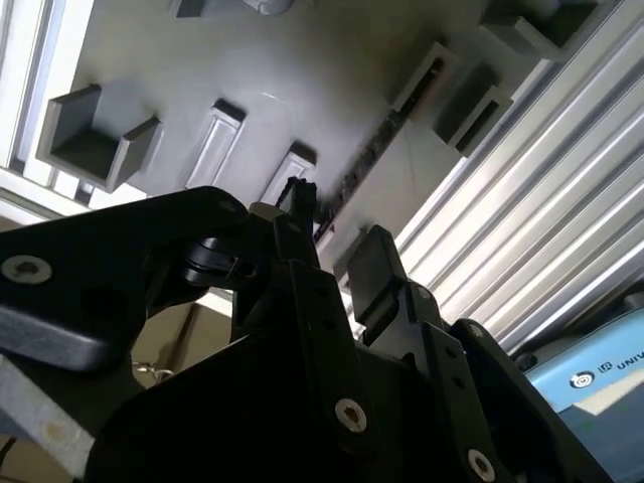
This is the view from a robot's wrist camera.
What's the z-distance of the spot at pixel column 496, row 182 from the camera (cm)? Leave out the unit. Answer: 25.0
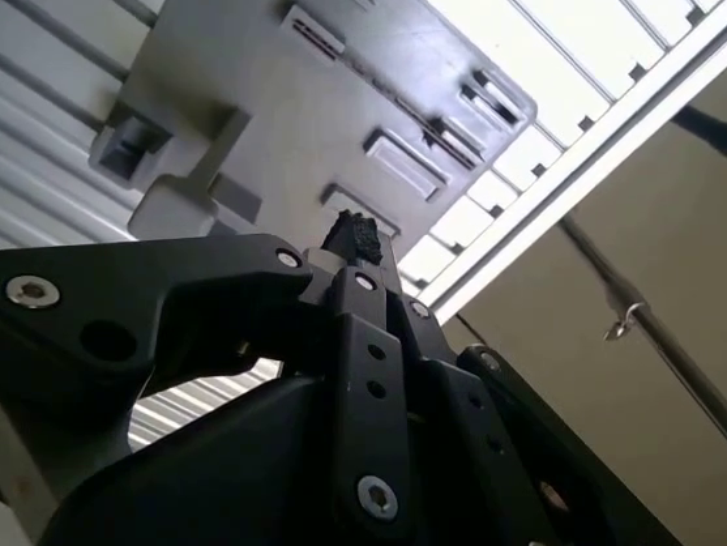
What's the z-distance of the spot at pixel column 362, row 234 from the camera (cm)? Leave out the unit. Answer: 15.2
